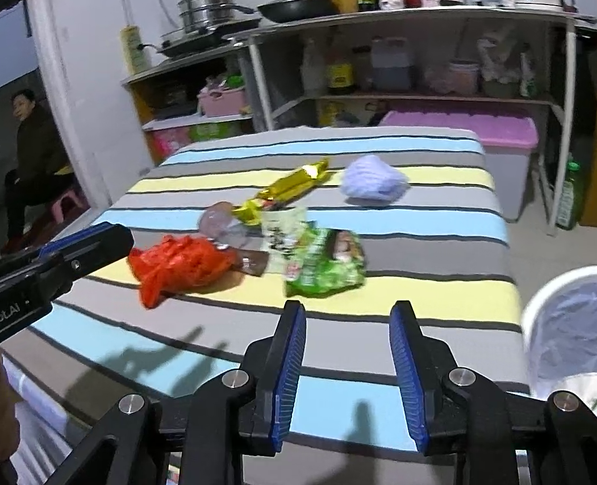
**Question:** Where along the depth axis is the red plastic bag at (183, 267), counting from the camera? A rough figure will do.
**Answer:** 30 centimetres

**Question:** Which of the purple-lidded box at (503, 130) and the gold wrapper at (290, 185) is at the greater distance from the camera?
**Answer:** The purple-lidded box

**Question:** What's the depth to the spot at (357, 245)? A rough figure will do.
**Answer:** 30 centimetres

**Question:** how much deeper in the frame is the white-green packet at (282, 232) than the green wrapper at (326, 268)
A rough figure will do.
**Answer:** 7 centimetres

